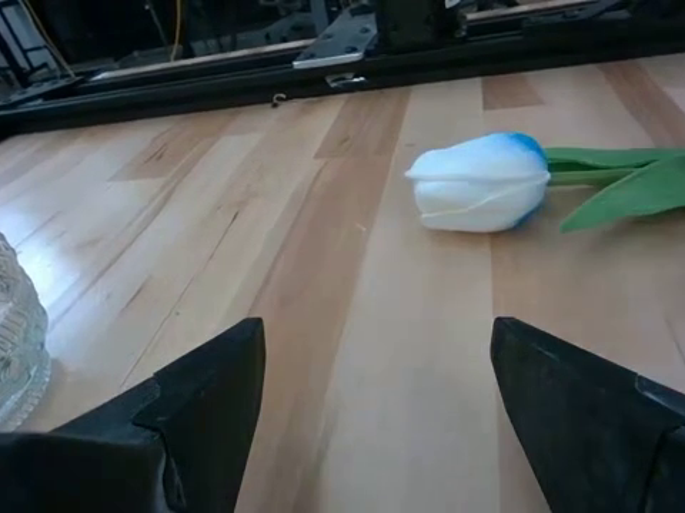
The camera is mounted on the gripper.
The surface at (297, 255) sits 17.7 centimetres from the camera.
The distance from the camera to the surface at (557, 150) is 17.9 centimetres.
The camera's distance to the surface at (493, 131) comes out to 23.2 centimetres.
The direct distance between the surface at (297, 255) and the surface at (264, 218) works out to 3.7 centimetres.
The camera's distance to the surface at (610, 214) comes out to 14.4 centimetres.
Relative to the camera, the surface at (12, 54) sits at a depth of 357.2 centimetres.
